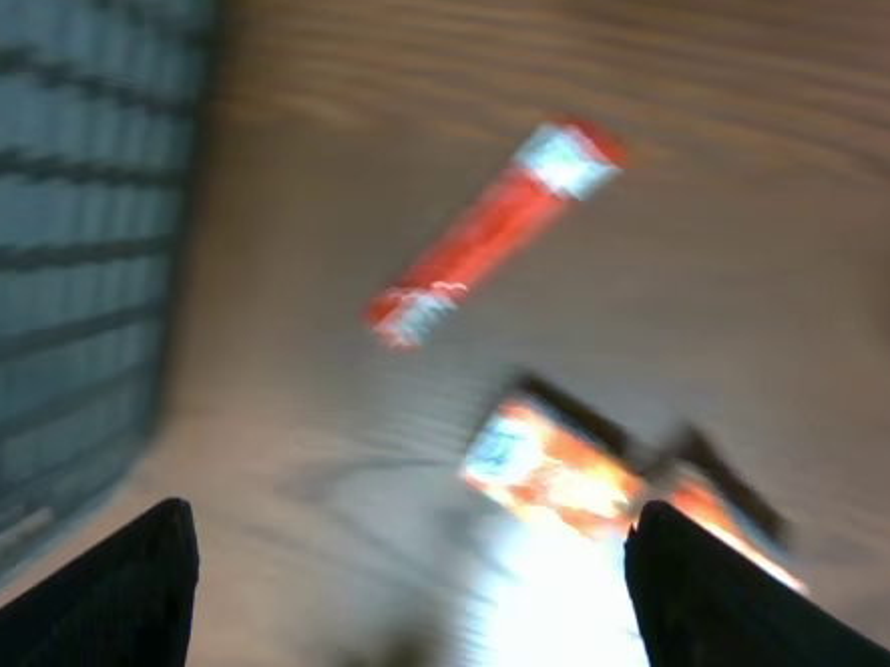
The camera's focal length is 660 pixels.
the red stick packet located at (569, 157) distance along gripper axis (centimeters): 26
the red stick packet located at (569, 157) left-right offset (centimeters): right by 8
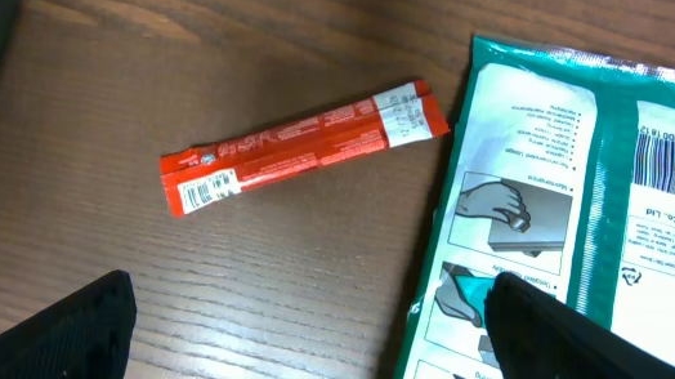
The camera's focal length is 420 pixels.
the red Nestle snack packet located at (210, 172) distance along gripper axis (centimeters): 13
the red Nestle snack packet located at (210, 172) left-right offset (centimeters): left by 5
